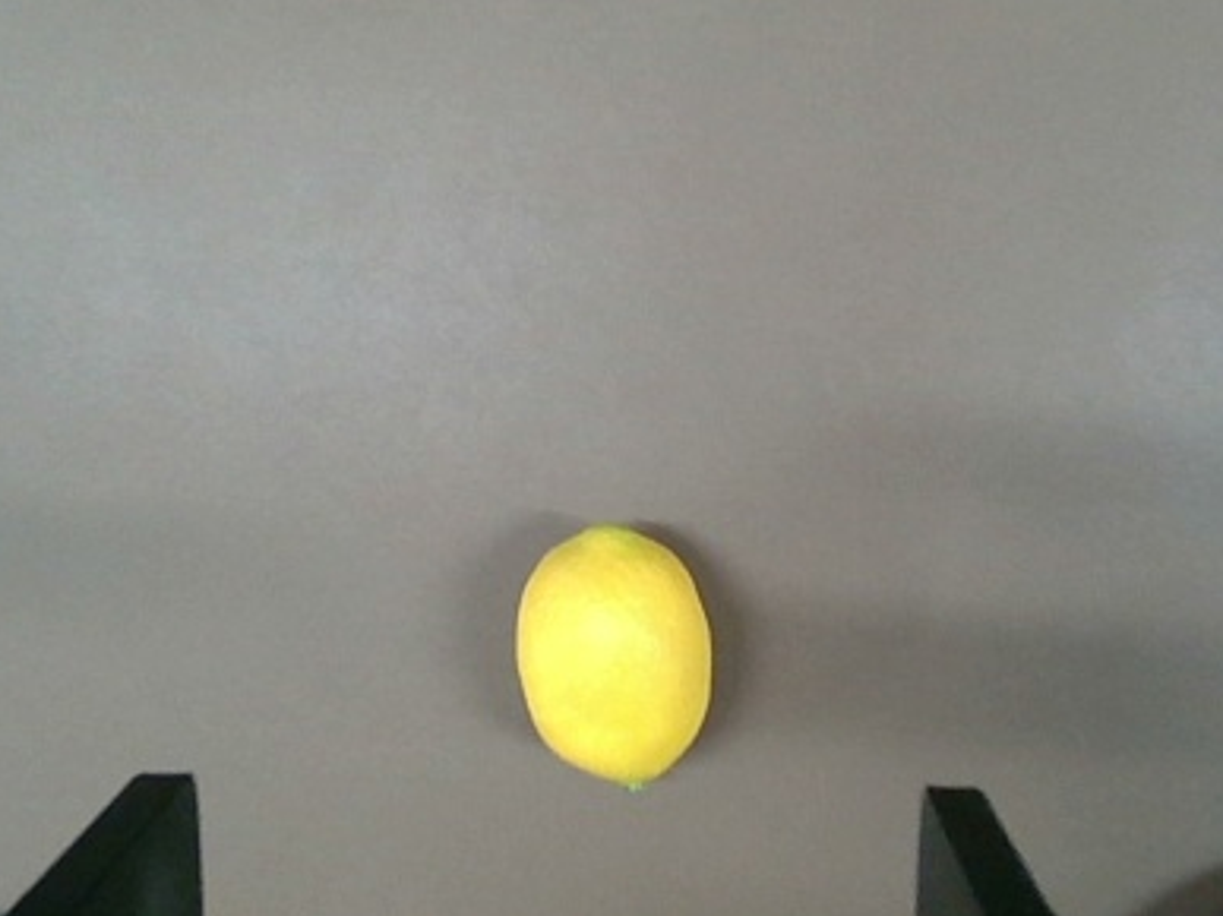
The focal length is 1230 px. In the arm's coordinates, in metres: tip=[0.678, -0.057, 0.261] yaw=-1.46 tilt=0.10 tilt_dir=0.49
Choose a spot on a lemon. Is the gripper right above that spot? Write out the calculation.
Lemon: pixel (611, 620)
Where the gripper would land: (634, 591)
Offset right in the image ≈ -0.007 m
Offset up in the image ≈ -0.008 m
Image right, in the arm's axes = (cos(yaw), sin(yaw)) = (cos(-1.46), sin(-1.46)) = (0.111, -0.994)
Image up, in the arm's axes = (-sin(yaw), cos(yaw)) = (0.994, 0.111)
Move = offset right × image right + offset up × image up = -0.007 × (0.111, -0.994) + (-0.008) × (0.994, 0.111) = (-0.009, 0.006) m
Target = tip + move = (0.678, -0.057) + (-0.009, 0.006) = (0.669, -0.051) m
Length of the move = √((-0.009)² + 0.006²) = 0.011 m
Lined up (within 0.02 m)? 0.011 < 0.02, so yes
